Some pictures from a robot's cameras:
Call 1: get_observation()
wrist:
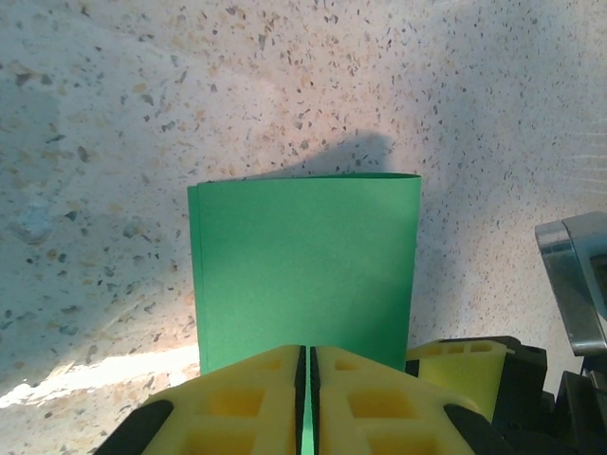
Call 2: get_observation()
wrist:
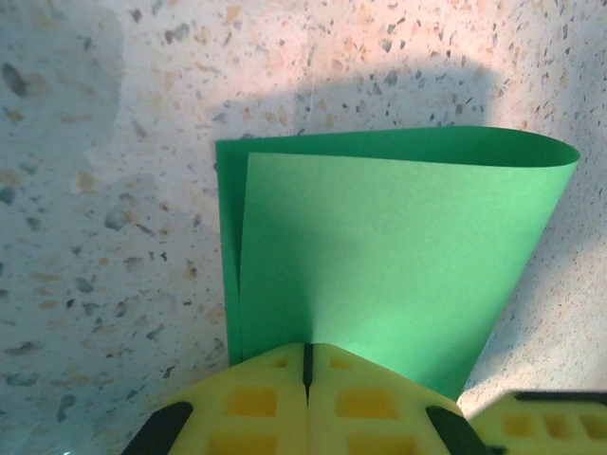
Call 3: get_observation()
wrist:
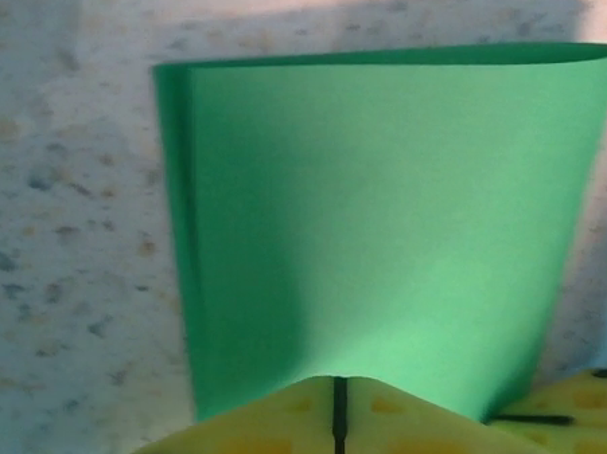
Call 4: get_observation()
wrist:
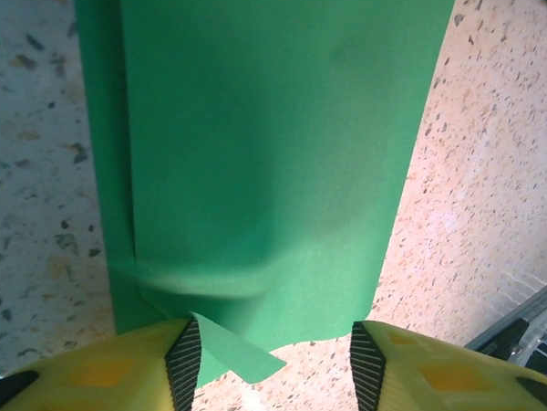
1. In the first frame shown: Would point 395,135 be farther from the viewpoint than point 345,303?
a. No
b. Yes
b.
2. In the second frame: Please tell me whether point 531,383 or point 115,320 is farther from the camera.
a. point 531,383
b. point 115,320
a.
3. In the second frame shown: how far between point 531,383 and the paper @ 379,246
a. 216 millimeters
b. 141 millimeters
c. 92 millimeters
a.
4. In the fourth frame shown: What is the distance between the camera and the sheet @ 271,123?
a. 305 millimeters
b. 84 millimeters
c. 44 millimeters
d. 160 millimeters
b.
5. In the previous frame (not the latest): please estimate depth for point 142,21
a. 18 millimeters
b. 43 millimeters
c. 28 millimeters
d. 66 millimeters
d.
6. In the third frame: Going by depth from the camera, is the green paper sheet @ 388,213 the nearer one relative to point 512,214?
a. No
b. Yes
b.
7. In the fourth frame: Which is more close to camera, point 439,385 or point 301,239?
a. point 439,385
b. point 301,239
a.
